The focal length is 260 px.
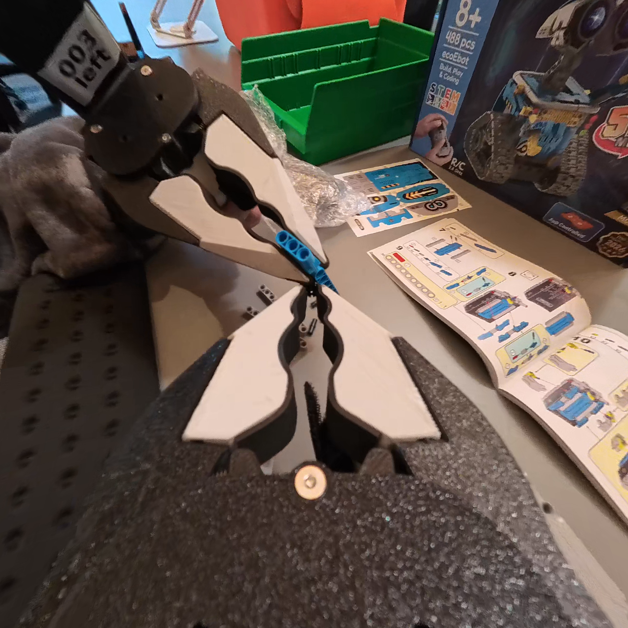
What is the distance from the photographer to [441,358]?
234 millimetres

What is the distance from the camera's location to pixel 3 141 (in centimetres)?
25.7

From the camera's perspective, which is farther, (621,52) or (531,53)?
(531,53)

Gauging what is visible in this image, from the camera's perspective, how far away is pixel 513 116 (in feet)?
0.97

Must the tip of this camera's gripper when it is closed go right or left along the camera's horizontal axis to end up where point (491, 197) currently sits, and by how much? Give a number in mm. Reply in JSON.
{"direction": "right", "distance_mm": 244}

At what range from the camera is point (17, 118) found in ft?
2.56

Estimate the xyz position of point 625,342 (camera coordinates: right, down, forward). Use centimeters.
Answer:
(26.9, 2.4, 22.8)

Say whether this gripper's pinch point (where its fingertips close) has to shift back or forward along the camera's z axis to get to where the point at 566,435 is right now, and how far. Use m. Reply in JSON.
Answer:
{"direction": "forward", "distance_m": 0.035}

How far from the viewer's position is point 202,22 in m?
0.81

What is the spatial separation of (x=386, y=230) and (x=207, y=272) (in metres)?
0.22

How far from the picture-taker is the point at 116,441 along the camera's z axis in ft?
0.58

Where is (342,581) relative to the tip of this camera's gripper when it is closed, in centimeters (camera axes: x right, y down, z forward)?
(0.5, 5.6, -11.2)

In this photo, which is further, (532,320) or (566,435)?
(532,320)

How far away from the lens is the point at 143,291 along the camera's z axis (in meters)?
0.26

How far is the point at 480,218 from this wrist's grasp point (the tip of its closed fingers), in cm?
30.2

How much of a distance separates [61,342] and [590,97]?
1.684 ft

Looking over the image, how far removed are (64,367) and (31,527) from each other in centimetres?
10.1

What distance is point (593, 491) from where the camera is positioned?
7.12 inches

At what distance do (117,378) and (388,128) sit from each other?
0.48 metres

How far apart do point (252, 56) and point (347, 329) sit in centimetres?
53.3

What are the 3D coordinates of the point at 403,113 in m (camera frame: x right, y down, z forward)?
(0.138, -0.311, 0.409)

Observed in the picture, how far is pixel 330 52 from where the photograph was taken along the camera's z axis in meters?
0.47

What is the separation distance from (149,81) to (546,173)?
0.39 metres

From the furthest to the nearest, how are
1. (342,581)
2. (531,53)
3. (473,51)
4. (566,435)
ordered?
(473,51)
(531,53)
(566,435)
(342,581)

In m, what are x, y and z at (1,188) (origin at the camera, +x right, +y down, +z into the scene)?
(-0.281, -0.113, 0.237)

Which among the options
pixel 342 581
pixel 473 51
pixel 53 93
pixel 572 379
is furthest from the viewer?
pixel 473 51

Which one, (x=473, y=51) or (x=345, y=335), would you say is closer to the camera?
(x=345, y=335)
